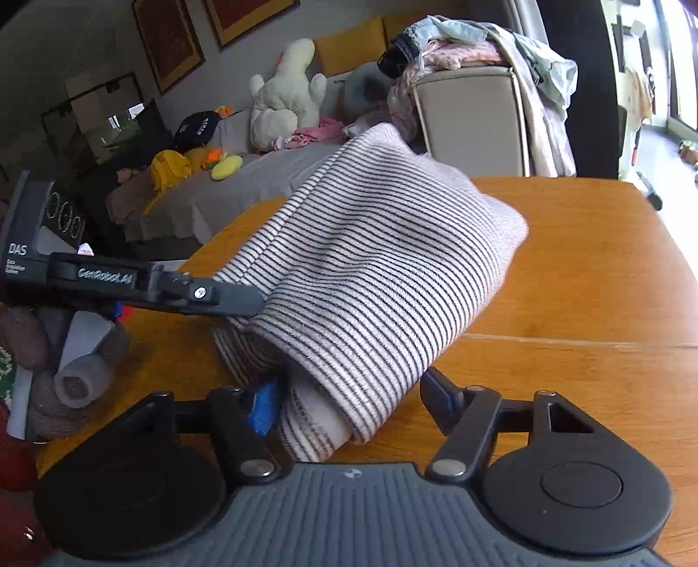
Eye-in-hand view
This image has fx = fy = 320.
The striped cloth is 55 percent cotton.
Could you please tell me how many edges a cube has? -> A cube has 12 edges.
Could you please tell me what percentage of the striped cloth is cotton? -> 55 percent
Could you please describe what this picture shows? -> A gripper holds up a folded striped cloth over a wooden table, while another hand-held gripper reaches in from the left and a cluttered sofa stands in the background.
Is it the grey sofa @ (261, 183) or the table @ (589, 262) that's farther from the camera? -> The grey sofa.
the depth at the beige chair @ (471, 118)? No need to be exact. -> 62 cm.
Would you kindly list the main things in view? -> Striped cloth, grippers, wooden table, sofa, plush toy, chair, clothes, framed pictures
What is the distance between the grey sofa @ (261, 183) and the table @ (589, 262), measured point to point? No need to be exact. -> 108 cm.
